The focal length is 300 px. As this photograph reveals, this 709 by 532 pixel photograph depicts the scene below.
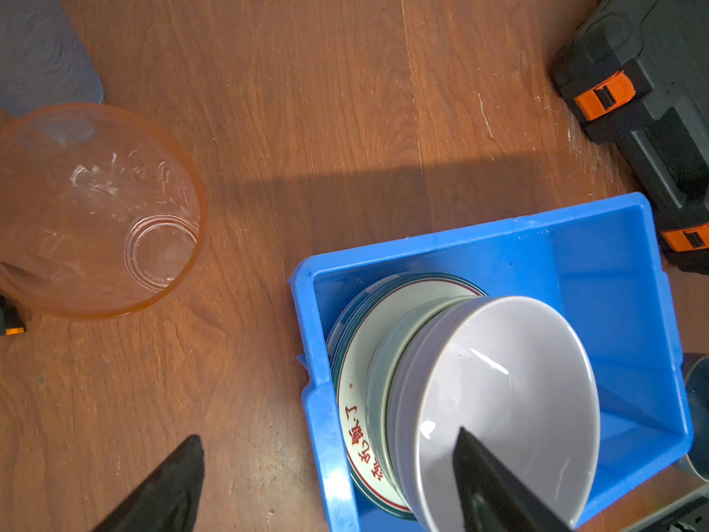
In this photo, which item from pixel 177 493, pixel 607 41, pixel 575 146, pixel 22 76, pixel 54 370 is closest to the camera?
pixel 177 493

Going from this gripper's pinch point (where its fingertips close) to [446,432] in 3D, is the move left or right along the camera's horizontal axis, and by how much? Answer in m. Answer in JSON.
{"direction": "right", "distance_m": 0.077}

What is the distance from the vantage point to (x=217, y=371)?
9.80 inches

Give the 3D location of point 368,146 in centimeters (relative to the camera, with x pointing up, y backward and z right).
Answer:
(11.7, -32.5, 1.3)

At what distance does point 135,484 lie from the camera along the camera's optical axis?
21.9cm

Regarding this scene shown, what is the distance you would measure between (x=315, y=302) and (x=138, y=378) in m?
0.17

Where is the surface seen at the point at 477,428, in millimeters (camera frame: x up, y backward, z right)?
(-120, -239, 96)

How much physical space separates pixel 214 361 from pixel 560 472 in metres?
0.27

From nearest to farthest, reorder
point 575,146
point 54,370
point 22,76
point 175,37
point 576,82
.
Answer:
point 22,76 → point 54,370 → point 175,37 → point 576,82 → point 575,146

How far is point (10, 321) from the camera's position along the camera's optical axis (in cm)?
18.9

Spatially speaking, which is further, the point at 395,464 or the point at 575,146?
the point at 575,146

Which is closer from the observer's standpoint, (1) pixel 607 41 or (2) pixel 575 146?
(1) pixel 607 41

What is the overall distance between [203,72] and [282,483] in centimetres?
35.7

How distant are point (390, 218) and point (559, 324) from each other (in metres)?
0.17

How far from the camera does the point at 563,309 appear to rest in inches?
15.76

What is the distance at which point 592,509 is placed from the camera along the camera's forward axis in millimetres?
259

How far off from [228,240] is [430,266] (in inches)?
8.29

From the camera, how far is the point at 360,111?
1.068ft

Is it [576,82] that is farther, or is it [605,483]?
[576,82]

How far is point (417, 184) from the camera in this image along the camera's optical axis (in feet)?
1.13

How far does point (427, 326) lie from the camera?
195 millimetres

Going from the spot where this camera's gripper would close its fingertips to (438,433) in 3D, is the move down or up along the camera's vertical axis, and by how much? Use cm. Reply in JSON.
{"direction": "down", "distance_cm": 6.3}

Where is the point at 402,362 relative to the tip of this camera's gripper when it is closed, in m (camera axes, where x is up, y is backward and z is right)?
(-0.003, -0.099, 0.038)

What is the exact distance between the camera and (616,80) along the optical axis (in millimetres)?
388

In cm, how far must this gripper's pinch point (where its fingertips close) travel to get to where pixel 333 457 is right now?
10.8

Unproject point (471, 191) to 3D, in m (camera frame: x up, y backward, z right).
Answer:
(0.082, -0.372, 0.137)

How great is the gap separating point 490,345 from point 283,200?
21.2cm
